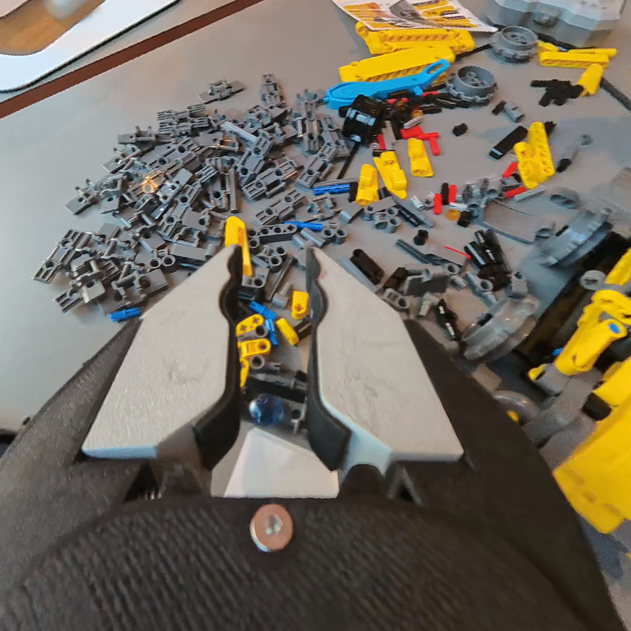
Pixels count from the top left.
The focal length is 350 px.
Pixel x=95, y=212 — depth? Answer in a sentence.
Answer: Looking through the camera, pixel x=95, y=212 is about 21.0 centimetres away.
For the grey battery box at x=554, y=1 and pixel x=392, y=453, which is farther from the camera? Answer in a sentence.
Answer: Depth comparison of the grey battery box at x=554, y=1 and pixel x=392, y=453: the farther is the grey battery box at x=554, y=1.
For this image, determine the depth of pixel x=281, y=175. Answer in a sentence.
Answer: Seen from the camera, pixel x=281, y=175 lies at a depth of 22.6 centimetres.
